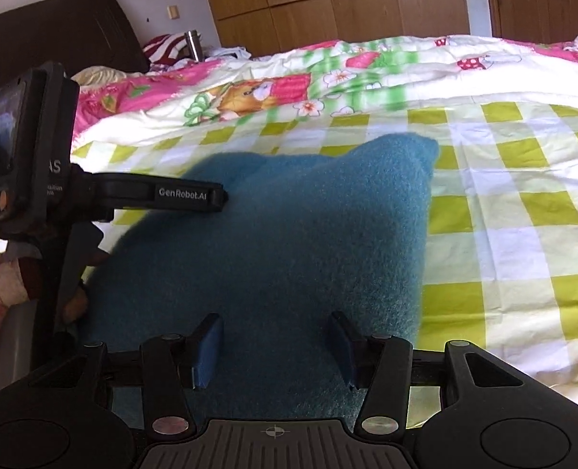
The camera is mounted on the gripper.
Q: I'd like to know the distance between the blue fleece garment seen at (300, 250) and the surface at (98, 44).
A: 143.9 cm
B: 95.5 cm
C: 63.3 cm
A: A
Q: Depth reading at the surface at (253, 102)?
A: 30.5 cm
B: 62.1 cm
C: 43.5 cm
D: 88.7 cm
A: B
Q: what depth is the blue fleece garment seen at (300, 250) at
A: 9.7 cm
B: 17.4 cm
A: B
